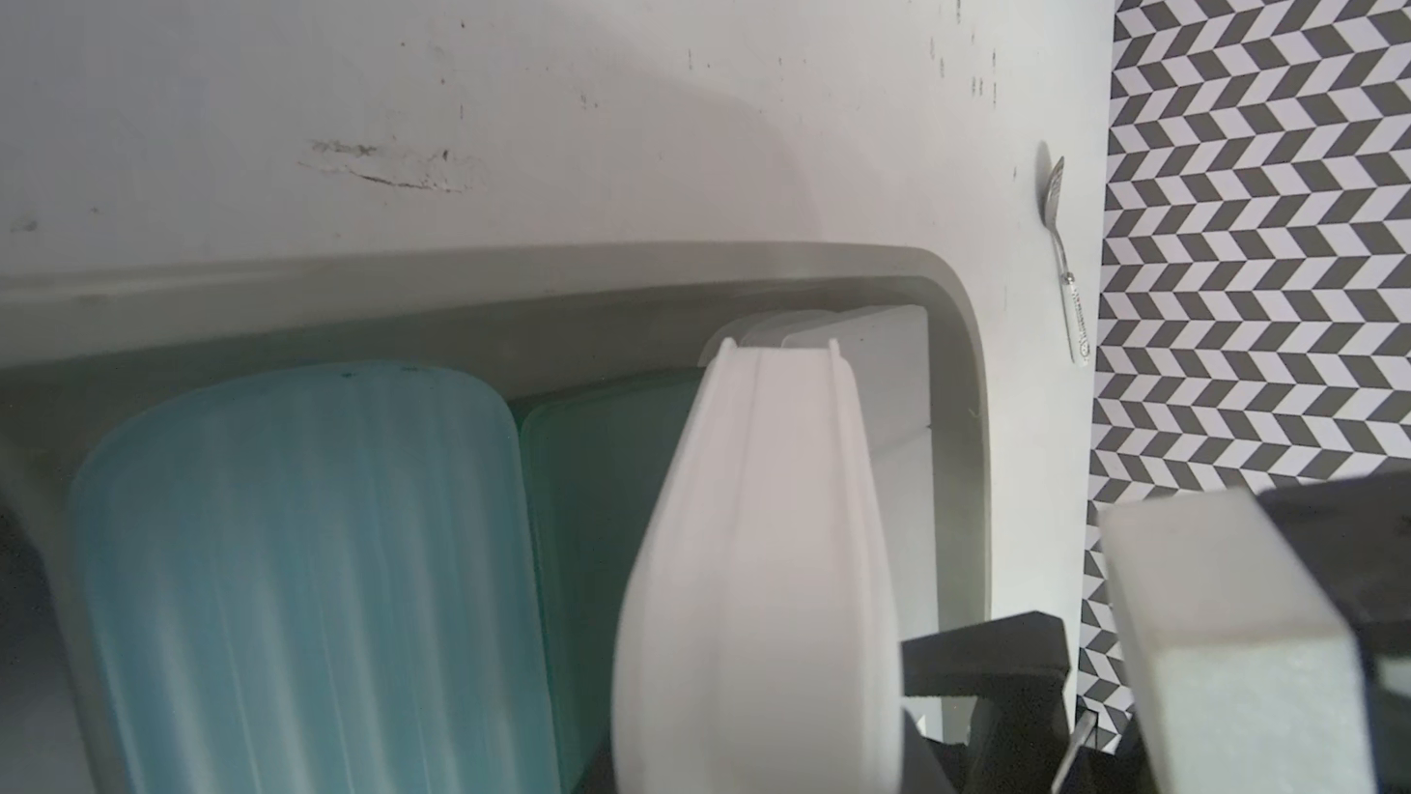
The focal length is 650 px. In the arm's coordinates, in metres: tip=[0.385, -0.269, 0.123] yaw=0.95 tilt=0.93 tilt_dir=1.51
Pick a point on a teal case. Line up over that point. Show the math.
Teal case: pixel (307, 590)
Spot straight below the gripper: (457, 576)
Gap right in the image ≈ -0.030 m
Gap up in the image ≈ 0.006 m (as if seen from straight overhead; perspective puts the point's pixel below the landing spot)
Image right, in the arm's axes = (cos(yaw), sin(yaw)) = (cos(0.95), sin(0.95)) = (0.582, 0.813)
Image up, in the arm's axes = (-sin(yaw), cos(yaw)) = (-0.813, 0.582)
Move = gap right · image right + gap up · image up = -0.030 · (0.582, 0.813) + 0.006 · (-0.813, 0.582) = (-0.022, -0.021) m
New position = tip + move = (0.385, -0.269) + (-0.022, -0.021) = (0.363, -0.290) m
Distance to move = √((-0.022)² + (-0.021)²) = 0.030 m
Lined up before moving (within 0.02 m)? 0.030 ≥ 0.02, so no
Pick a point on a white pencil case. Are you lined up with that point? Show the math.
White pencil case: pixel (748, 590)
Spot straight below the gripper: (457, 576)
Gap right in the image ≈ -0.013 m (as if seen from straight overhead; perspective puts the point's pixel right of the landing spot)
Gap up in the image ≈ 0.025 m (as if seen from straight overhead; perspective puts the point's pixel below the landing spot)
Image right, in the arm's axes = (cos(yaw), sin(yaw)) = (cos(0.95), sin(0.95)) = (0.582, 0.813)
Image up, in the arm's axes = (-sin(yaw), cos(yaw)) = (-0.813, 0.582)
Move = gap right · image right + gap up · image up = -0.013 · (0.582, 0.813) + 0.025 · (-0.813, 0.582) = (-0.028, 0.004) m
New position = tip + move = (0.385, -0.269) + (-0.028, 0.004) = (0.357, -0.265) m
Distance to move = √((-0.028)² + 0.004²) = 0.028 m
Lined up (within 0.02 m)? 0.028 ≥ 0.02, so no
